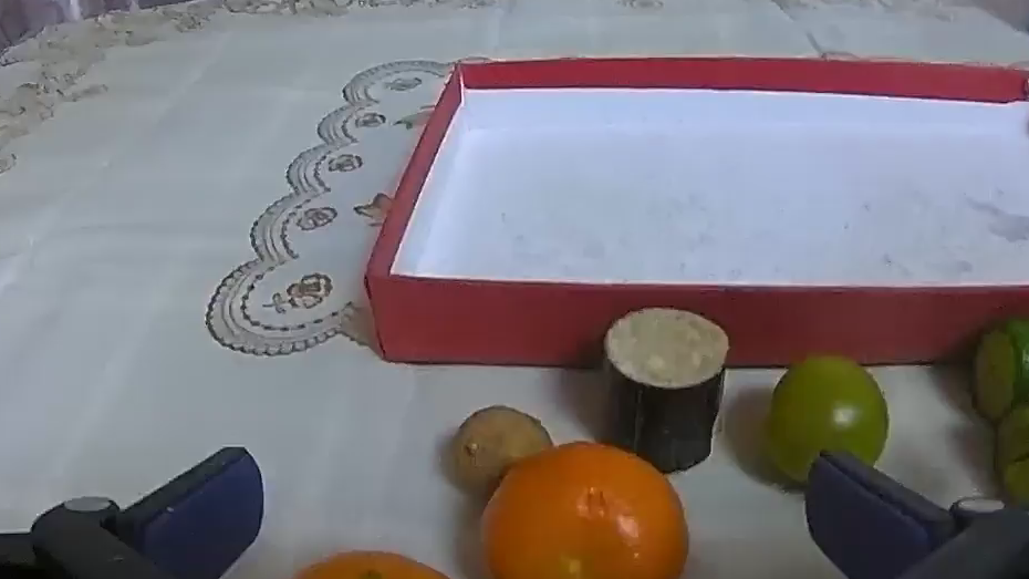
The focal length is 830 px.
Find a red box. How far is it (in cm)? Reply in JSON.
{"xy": [525, 209], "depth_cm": 33.8}
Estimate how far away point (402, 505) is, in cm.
21.4
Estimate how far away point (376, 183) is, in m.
0.371
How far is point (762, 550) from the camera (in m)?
0.195
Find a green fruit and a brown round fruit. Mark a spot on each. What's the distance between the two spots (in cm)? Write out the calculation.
Green fruit: at (825, 404), depth ~ 20.5 cm
Brown round fruit: at (494, 440), depth ~ 20.5 cm
Offset across the image ~ 8.7 cm
Depth offset = 20.5 - 20.5 = 0.0 cm
Total distance = sqrt(offset across the image**2 + depth offset**2) = sqrt(8.7**2 + 0.0**2) = 8.7 cm
